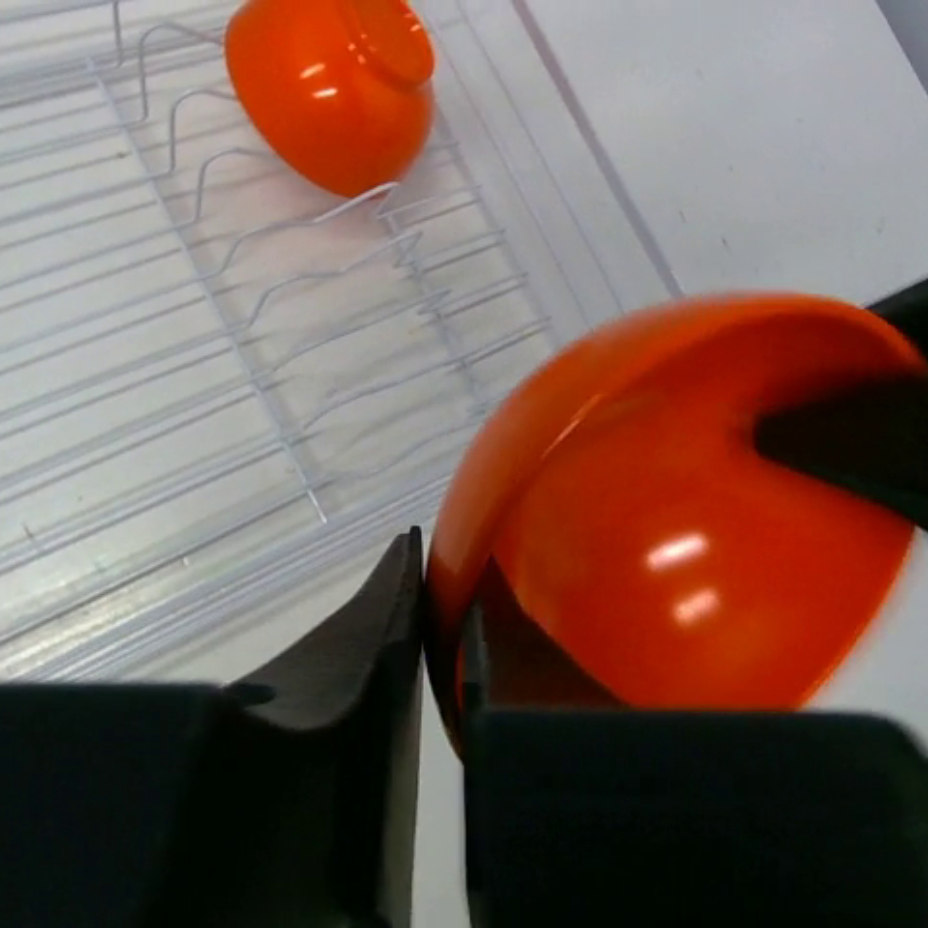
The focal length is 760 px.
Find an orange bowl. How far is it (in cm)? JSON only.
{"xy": [327, 76], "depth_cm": 33.9}
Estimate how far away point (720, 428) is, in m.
0.17
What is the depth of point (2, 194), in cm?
38.1
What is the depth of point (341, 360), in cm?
42.3
